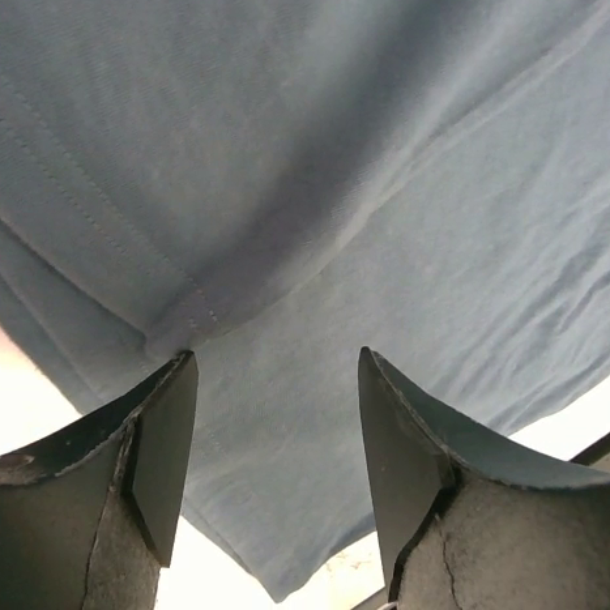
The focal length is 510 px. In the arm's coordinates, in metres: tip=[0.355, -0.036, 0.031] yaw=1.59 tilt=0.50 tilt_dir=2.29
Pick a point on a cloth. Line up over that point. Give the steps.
Cloth: pixel (268, 178)
Going straight down, the gripper lands at: (248, 322)
Offset right in the image ≈ 0.007 m
Offset up in the image ≈ 0.047 m
Image right, in the arm's axes = (cos(yaw), sin(yaw)) = (cos(1.59), sin(1.59)) = (-0.019, 1.000)
Image up, in the arm's axes = (-sin(yaw), cos(yaw)) = (-1.000, -0.019)
Move = offset right · image right + offset up · image up = 0.007 · (-0.019, 1.000) + 0.047 · (-1.000, -0.019) = (-0.047, 0.006) m
New position = tip + move = (0.355, -0.036) + (-0.047, 0.006) = (0.308, -0.030) m
Distance to move = √((-0.047)² + 0.006²) = 0.047 m
Already lined up (within 0.02 m)? 0.047 ≥ 0.02, so no
